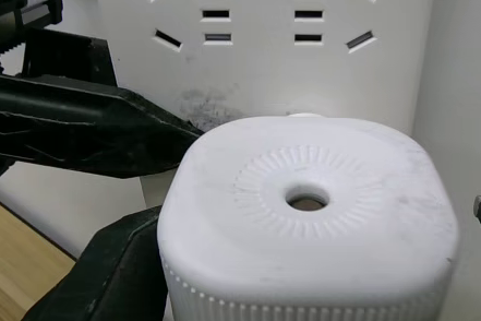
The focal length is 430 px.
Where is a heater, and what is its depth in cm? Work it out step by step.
Pixel: (309, 235)
Edges: (164, 273), (453, 273)
Span in pixels = 453 - 164 = 289 px
Real span ≈ 4.8 cm
Distance from the camera = focal length * real span / span in pixels = 430 * 4.8 / 289 = 7.1 cm
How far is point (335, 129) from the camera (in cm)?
9.9
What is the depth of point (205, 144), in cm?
9.5
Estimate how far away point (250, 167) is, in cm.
8.8
